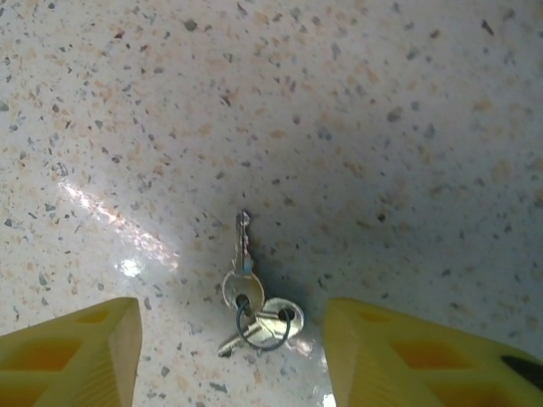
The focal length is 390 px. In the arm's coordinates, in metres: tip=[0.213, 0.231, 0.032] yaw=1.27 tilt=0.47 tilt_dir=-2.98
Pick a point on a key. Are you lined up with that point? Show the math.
Key: at (267, 327)
Where the gripper would land: (246, 288)
Gap right in the image ~ 0.006 m
Gap up in the image ~ -0.012 m
Image right, in the arm's axes = (cos(yaw), sin(yaw)) = (cos(1.27), sin(1.27)) = (0.296, 0.955)
Image up, in the arm's axes = (-sin(yaw), cos(yaw)) = (-0.955, 0.296)
Move = gap right * image right + gap up * image up = 0.006 * (0.296, 0.955) + (-0.012) * (-0.955, 0.296) = (0.013, 0.002) m
New position = tip + move = (0.213, 0.231) + (0.013, 0.002) = (0.226, 0.233) m
Length of the move = sqrt(0.013**2 + 0.002**2) = 0.013 m
Lined up (within 0.02 m)? 0.013 < 0.02, so yes
